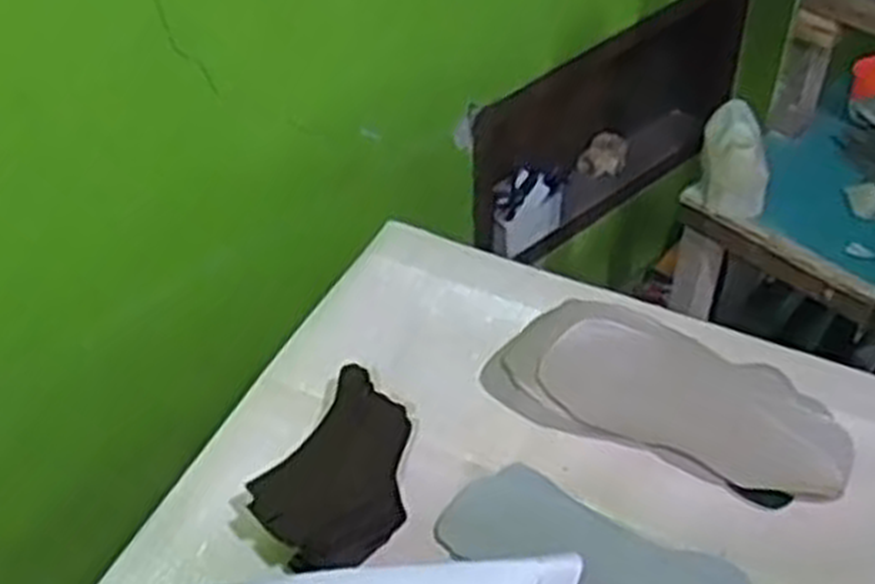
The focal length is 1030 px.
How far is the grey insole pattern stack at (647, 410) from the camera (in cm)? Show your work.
Edge pixels: (504, 346), (852, 470)
True span ≈ 33.5 cm
Apparent span = √((852 − 504)² + (470 − 346)²) = 369 px
Distance from the camera = focal length × true span / apparent span = 1030 × 33.5 / 369 = 93.5 cm
